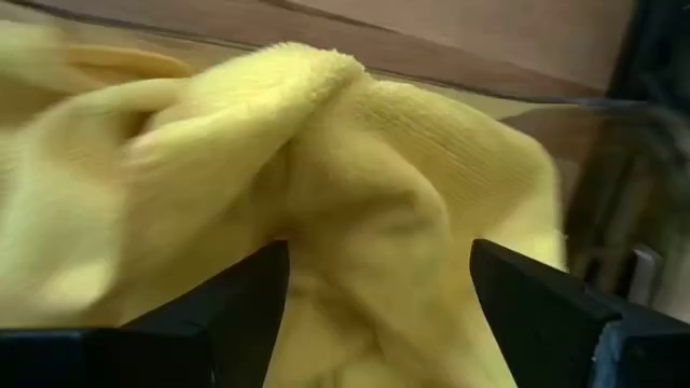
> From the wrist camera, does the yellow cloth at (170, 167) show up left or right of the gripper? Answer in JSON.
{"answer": "left"}
